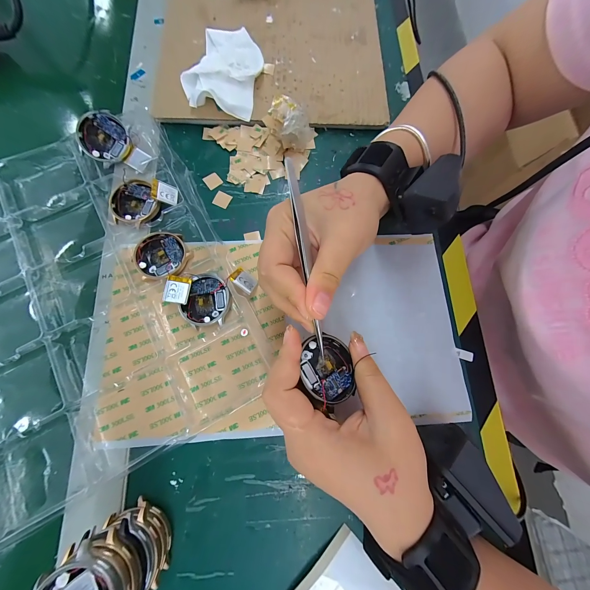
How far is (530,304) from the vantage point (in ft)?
0.571

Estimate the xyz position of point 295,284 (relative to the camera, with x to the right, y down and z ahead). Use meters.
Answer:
(0.000, -0.007, 0.156)

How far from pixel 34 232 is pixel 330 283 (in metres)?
0.284

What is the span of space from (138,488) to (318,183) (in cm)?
30.4

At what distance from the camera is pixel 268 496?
0.618ft

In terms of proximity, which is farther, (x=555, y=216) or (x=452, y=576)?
(x=555, y=216)

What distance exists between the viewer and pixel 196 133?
0.268 meters

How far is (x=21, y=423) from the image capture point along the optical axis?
0.192 meters

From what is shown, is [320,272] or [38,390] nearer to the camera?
[320,272]

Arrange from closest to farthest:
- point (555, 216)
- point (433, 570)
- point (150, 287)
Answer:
point (433, 570)
point (555, 216)
point (150, 287)

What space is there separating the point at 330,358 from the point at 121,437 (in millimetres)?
172

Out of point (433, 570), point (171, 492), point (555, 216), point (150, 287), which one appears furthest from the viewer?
point (150, 287)

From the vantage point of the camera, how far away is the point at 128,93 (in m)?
0.280

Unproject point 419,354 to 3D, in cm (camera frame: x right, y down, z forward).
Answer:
(10.9, 5.2, 21.8)

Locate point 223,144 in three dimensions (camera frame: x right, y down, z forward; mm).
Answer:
(-75, -157, 261)

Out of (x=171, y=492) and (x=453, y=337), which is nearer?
(x=171, y=492)

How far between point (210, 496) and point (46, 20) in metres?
0.577

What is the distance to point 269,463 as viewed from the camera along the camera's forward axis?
0.195 meters

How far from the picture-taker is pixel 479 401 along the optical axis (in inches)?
8.44

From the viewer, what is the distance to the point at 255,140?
26.2 cm

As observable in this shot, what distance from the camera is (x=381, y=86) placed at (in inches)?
11.09

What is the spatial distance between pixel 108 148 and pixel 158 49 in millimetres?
155

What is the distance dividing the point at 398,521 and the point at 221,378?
5.80 inches
